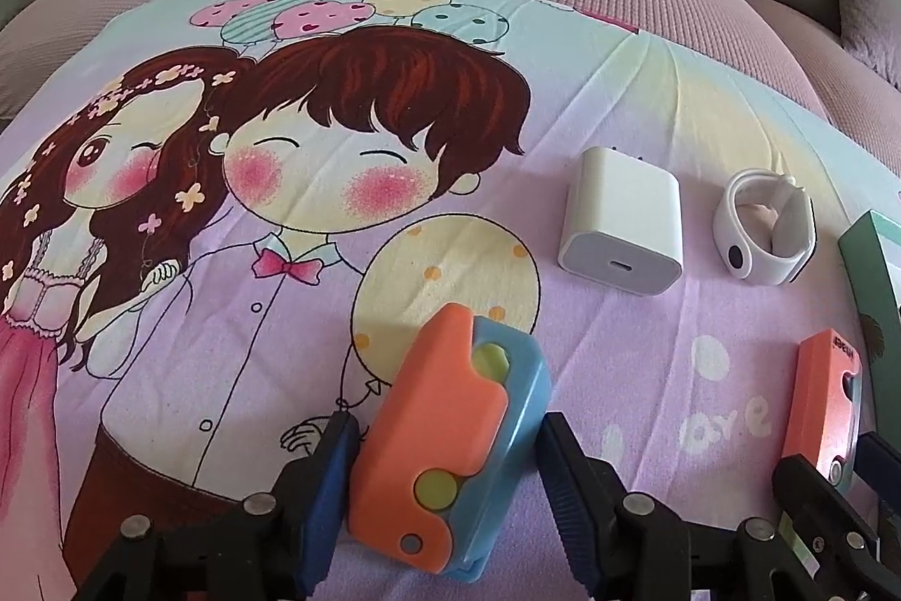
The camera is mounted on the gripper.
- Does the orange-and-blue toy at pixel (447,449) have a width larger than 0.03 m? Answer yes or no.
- yes
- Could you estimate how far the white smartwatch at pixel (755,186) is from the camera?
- 0.156 m
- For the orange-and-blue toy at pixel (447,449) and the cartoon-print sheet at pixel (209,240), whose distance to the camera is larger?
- the cartoon-print sheet
